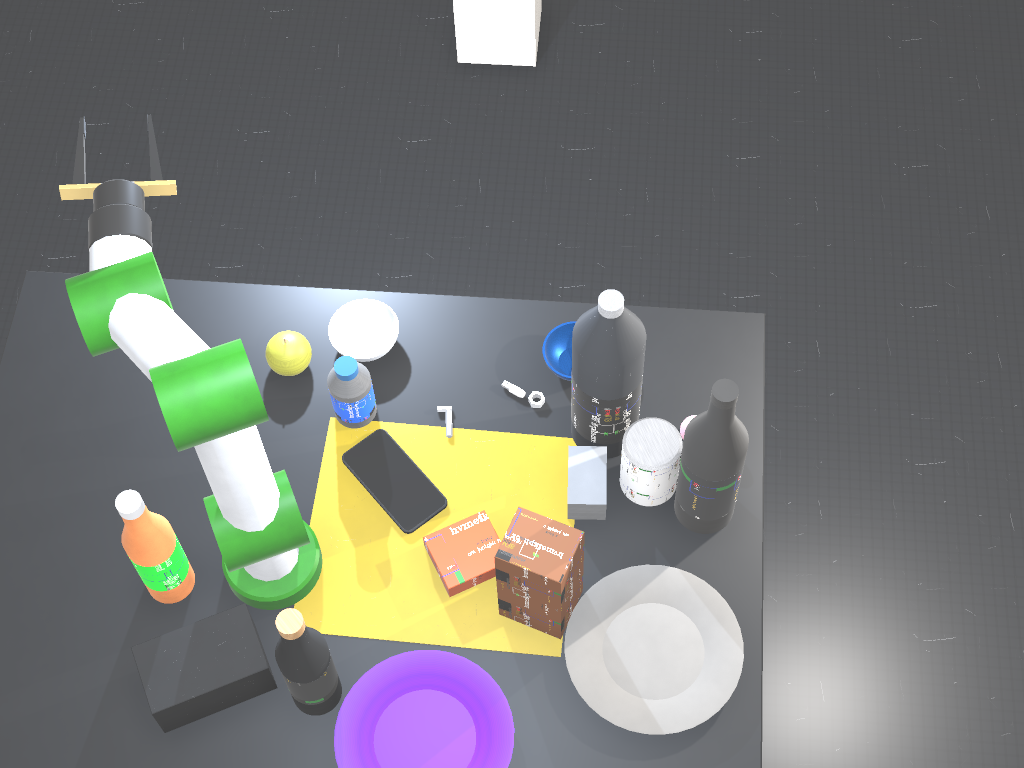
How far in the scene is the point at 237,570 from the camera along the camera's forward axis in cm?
196.4

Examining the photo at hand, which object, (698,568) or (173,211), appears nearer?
(698,568)

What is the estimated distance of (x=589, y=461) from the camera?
201.6cm

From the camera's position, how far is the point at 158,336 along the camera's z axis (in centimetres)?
170.8

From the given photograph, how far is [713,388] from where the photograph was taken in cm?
177.2

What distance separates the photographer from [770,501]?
269.8cm

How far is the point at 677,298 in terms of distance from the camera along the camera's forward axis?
2906 millimetres

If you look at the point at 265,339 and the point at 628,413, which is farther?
the point at 265,339

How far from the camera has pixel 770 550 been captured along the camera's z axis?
2.653 metres

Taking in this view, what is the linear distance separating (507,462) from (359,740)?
410 mm

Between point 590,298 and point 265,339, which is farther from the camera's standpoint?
point 590,298

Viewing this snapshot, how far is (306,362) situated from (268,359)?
0.165 feet

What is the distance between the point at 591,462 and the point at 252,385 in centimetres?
52.9

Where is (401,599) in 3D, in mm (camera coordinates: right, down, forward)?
(-137, 268, 1977)

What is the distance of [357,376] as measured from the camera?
79.65 inches

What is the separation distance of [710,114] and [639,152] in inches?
6.66

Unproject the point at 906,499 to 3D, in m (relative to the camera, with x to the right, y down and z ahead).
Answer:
(0.668, 0.196, 2.694)
